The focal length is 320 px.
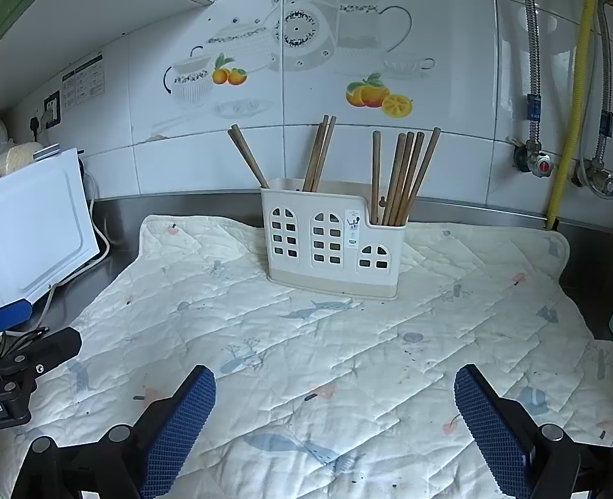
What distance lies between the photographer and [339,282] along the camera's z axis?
0.425 m

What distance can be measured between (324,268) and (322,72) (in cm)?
29.7

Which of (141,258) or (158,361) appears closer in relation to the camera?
(158,361)

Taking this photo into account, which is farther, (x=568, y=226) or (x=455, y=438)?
(x=568, y=226)

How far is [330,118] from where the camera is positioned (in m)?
0.456

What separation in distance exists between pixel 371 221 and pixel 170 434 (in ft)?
1.115

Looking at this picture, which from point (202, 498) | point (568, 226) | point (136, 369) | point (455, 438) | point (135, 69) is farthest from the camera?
point (135, 69)

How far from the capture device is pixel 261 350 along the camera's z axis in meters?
0.335

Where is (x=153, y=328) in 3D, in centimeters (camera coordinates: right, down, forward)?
(-20.4, 9.8, 37.1)

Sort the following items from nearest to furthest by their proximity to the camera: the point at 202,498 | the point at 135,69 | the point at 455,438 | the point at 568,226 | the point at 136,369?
1. the point at 202,498
2. the point at 455,438
3. the point at 136,369
4. the point at 568,226
5. the point at 135,69

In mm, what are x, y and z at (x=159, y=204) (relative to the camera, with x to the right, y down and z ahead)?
(-293, -94, 577)

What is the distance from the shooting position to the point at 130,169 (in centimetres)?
58.0

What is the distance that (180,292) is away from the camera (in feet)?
1.473

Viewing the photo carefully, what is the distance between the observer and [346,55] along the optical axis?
407 mm

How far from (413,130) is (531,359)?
357 millimetres

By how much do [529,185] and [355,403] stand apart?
429 millimetres

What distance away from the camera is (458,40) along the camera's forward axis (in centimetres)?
35.3

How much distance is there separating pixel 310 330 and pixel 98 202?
0.594 m

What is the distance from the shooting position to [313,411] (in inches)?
10.10

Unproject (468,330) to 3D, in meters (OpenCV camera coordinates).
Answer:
(0.200, 0.097, 0.343)

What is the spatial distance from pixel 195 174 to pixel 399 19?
43.5cm

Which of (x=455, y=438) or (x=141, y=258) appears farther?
(x=141, y=258)

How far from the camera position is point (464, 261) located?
17.78 inches
